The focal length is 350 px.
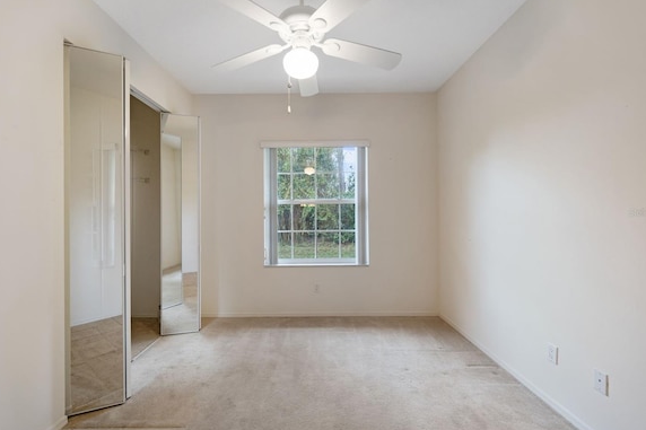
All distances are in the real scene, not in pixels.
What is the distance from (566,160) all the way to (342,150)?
2.50 meters

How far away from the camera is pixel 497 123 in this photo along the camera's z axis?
8.92 ft

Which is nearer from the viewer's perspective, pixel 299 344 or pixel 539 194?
pixel 539 194

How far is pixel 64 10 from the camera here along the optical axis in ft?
6.15

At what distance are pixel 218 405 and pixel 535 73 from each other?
2874 mm

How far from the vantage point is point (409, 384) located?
2417 mm

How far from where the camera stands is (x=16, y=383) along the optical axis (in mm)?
1575

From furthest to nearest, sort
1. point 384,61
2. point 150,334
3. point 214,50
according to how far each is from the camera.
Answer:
point 150,334 → point 214,50 → point 384,61

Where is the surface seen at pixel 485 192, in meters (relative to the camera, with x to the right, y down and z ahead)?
(1.35, -0.19, 2.96)

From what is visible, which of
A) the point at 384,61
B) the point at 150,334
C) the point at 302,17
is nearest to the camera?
the point at 302,17

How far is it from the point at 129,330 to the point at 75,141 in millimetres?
1241

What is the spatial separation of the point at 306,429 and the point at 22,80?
7.50ft

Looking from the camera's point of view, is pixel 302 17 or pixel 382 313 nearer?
pixel 302 17

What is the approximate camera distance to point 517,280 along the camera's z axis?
250cm

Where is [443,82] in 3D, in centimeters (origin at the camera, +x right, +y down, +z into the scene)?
(129, -142, 377)

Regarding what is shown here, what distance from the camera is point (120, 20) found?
93.4 inches

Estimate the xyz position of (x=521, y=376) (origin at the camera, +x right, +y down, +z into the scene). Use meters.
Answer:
(1.36, 1.11, 2.46)

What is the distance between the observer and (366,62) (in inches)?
84.4

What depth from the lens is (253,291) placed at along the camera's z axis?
399 cm

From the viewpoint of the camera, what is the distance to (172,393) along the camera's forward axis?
7.40 ft

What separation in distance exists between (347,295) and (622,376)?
8.61 feet

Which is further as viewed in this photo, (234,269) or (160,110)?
(234,269)

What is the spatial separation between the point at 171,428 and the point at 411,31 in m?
3.08
